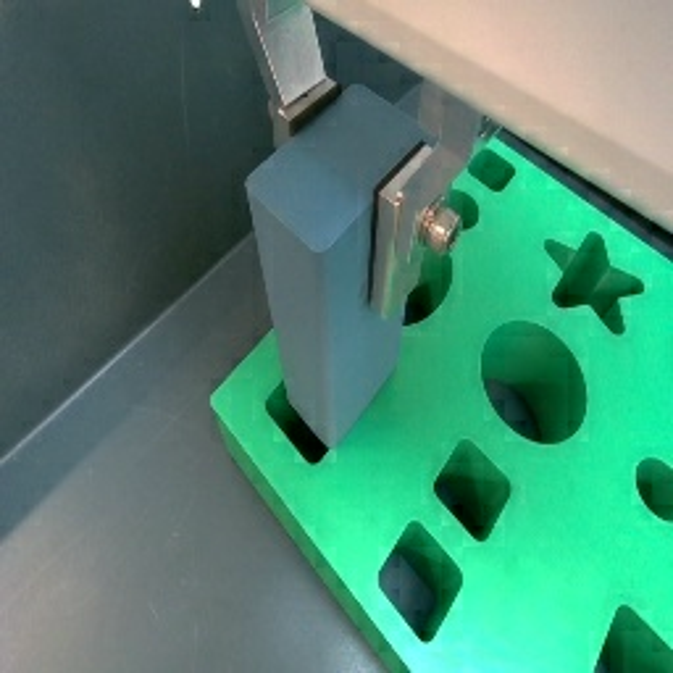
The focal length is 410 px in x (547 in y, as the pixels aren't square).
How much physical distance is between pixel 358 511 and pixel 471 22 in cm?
14.5

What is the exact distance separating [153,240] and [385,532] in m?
0.185

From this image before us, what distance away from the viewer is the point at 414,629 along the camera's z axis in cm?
20.0

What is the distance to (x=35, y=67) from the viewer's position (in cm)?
17.8

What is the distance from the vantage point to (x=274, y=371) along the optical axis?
0.203 m

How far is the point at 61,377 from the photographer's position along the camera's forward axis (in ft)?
0.787

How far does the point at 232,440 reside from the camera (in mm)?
198

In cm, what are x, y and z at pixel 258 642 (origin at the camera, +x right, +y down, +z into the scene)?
(-3.4, 11.2, 19.7)

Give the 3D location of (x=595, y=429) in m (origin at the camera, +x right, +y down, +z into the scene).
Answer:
(0.127, 0.033, 0.194)

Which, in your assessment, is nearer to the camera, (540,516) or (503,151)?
(540,516)

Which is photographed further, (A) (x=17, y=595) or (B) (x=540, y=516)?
(A) (x=17, y=595)

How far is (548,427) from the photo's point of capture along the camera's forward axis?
0.235 metres

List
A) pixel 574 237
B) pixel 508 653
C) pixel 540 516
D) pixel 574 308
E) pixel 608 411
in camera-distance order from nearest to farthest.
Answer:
1. pixel 508 653
2. pixel 540 516
3. pixel 608 411
4. pixel 574 308
5. pixel 574 237

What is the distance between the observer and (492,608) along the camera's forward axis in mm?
162

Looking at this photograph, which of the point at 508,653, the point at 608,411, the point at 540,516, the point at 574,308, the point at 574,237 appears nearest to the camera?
the point at 508,653

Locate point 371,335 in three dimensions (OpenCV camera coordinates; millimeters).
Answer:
(16, 0, 155)

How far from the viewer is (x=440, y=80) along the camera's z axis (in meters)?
0.077

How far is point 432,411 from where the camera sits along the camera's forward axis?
196mm

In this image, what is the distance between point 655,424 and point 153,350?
27.9 centimetres

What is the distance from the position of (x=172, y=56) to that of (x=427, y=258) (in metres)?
0.166

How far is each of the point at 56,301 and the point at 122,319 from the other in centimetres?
3.9

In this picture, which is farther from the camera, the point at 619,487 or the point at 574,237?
the point at 574,237

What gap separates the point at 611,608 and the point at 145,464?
9.02 inches
